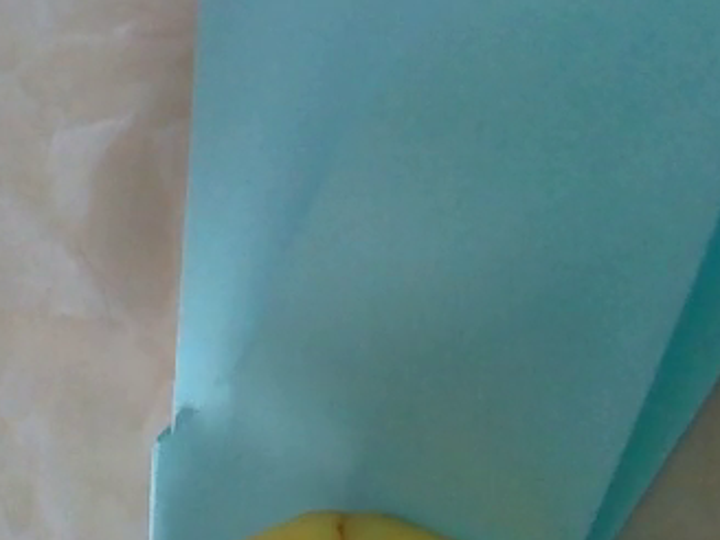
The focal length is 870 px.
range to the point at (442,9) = 8.4 cm
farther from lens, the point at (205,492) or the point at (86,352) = The point at (86,352)
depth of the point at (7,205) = 14.1 cm
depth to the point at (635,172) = 7.3 cm
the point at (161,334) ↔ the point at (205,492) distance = 2.3 cm
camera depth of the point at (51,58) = 12.9 cm
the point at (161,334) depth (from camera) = 11.8 cm
